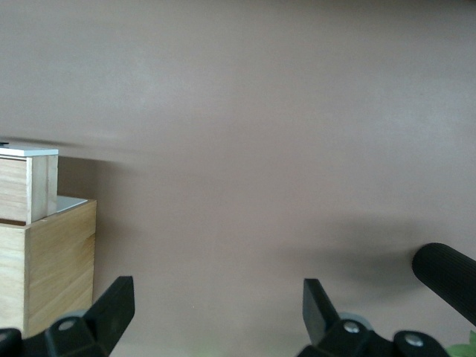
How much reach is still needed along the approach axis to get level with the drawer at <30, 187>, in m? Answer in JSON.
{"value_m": 0.290}

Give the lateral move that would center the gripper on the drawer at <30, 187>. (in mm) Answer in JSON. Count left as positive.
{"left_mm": 316}

